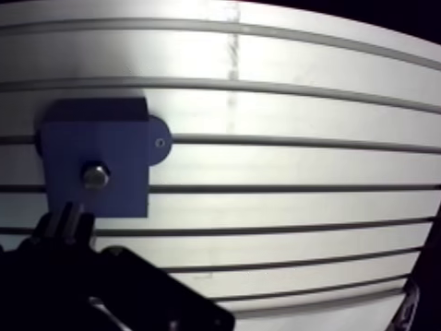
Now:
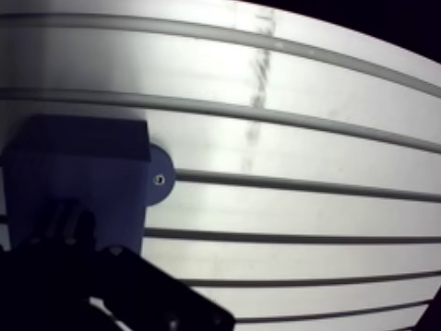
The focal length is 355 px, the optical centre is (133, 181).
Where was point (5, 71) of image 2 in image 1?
[31, 68]
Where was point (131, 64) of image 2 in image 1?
[129, 54]
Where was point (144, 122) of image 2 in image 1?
[143, 98]
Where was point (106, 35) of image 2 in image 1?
[106, 34]
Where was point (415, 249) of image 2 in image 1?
[396, 196]
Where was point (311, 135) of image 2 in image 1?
[281, 98]
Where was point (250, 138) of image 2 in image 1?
[231, 105]
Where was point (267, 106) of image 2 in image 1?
[240, 78]
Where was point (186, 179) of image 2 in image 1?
[182, 142]
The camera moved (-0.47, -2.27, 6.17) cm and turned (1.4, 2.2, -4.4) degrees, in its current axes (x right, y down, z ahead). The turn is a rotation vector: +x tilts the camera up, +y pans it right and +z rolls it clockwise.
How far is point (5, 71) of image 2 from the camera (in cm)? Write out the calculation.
In image 1: (31, 68)
Lens distortion: too large to triangulate
Depth by eye ≈ 21.4 cm
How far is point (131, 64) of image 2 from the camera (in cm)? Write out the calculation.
In image 1: (129, 54)
Lens distortion: too large to triangulate
Depth by eye ≈ 21.3 cm
